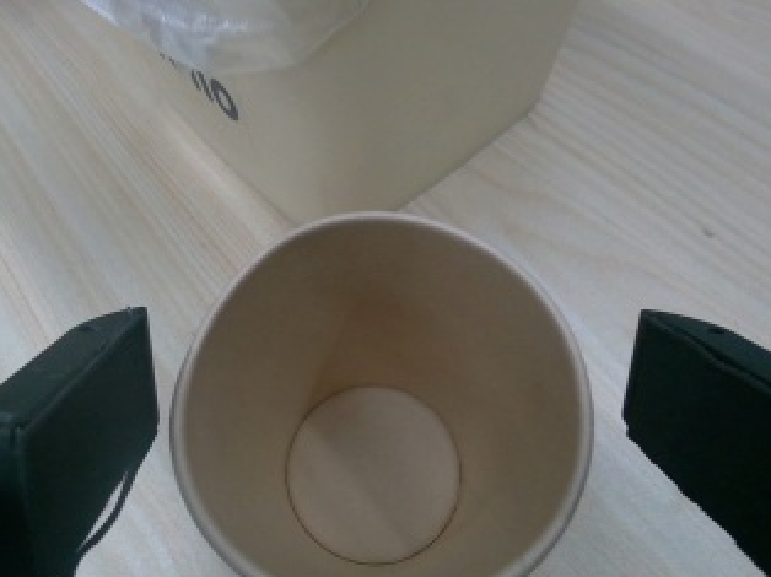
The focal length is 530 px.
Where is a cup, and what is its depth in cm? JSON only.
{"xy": [381, 401], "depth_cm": 17.2}
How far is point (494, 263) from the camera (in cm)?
10.0
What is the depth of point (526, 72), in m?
0.207
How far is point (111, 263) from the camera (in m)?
0.209
